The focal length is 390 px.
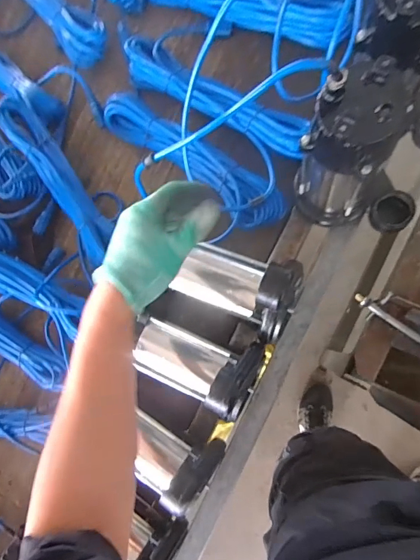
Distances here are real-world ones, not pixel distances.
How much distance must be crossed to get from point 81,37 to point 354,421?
1.230m

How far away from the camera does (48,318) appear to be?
66.3 cm

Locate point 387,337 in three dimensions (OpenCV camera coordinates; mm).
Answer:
(254, 87, 578)

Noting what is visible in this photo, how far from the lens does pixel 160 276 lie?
0.374m

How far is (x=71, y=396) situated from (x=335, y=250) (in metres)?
0.444

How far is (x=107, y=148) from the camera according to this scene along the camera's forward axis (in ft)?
2.321

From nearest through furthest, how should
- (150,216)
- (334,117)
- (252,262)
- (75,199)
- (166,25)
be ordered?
(150,216) < (334,117) < (252,262) < (75,199) < (166,25)

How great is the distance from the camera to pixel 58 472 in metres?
0.324

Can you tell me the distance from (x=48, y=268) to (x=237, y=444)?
42.7 cm

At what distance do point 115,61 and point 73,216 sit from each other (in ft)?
1.103

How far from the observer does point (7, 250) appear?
0.660m

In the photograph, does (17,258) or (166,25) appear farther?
(166,25)

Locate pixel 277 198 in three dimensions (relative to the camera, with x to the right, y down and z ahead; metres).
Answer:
(0.098, -0.118, 0.612)

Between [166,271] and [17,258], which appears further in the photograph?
[17,258]

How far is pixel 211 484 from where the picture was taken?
1.945ft

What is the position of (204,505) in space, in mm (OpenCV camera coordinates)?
(-11, 360, 590)

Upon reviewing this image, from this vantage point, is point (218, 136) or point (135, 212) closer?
point (135, 212)

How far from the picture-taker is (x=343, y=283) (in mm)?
1341

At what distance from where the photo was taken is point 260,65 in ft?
2.344

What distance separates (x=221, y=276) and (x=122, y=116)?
33.1 centimetres

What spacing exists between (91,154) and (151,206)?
1.292ft

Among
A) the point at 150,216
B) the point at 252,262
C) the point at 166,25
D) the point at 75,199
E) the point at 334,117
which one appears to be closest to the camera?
the point at 150,216

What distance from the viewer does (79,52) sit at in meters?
0.714
